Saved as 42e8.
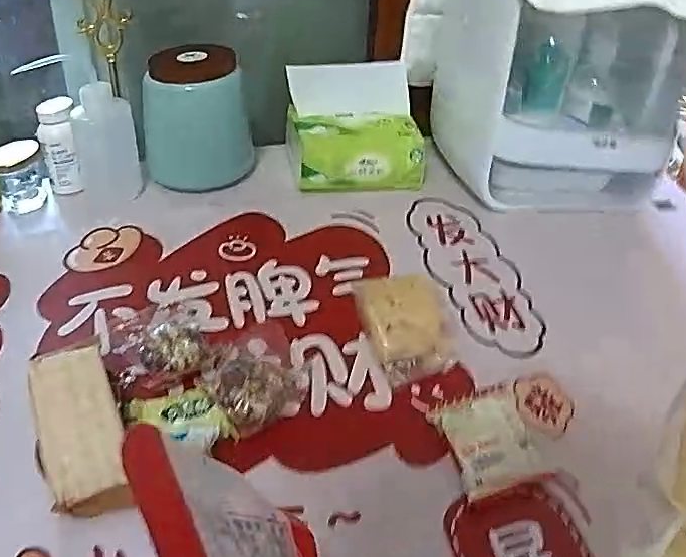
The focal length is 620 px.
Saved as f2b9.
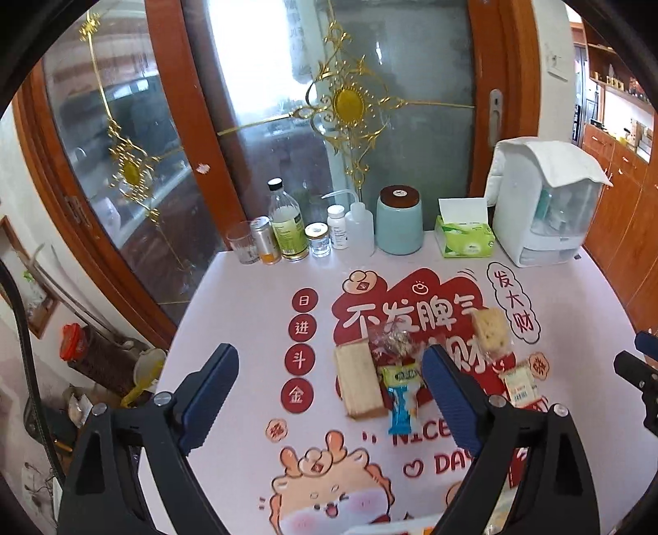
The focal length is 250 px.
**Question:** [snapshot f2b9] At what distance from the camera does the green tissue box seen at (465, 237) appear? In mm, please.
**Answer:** 490mm

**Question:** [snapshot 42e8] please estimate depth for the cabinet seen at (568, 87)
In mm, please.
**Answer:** 565mm

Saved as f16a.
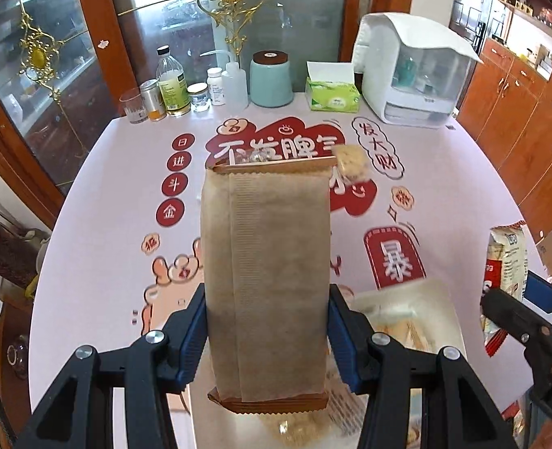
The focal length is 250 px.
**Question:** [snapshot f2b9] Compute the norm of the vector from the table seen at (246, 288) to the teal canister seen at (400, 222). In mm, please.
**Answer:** 369mm

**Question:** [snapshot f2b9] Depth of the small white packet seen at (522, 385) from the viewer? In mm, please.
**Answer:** 290mm

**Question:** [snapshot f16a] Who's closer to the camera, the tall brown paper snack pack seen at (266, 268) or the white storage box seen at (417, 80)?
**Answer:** the tall brown paper snack pack

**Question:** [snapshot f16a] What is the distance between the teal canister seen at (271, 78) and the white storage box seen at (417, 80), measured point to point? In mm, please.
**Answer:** 359mm

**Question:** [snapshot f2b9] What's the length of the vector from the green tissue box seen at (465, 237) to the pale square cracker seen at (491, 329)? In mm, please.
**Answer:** 220mm

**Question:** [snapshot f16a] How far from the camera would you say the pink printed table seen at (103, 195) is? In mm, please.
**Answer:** 440mm

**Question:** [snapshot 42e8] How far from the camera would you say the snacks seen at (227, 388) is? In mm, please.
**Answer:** 387mm

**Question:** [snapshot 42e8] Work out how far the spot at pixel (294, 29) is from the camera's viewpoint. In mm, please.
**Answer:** 666mm

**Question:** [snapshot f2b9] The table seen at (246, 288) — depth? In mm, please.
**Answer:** 563mm

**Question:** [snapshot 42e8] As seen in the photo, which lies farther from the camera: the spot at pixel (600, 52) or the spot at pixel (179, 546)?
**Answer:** the spot at pixel (600, 52)

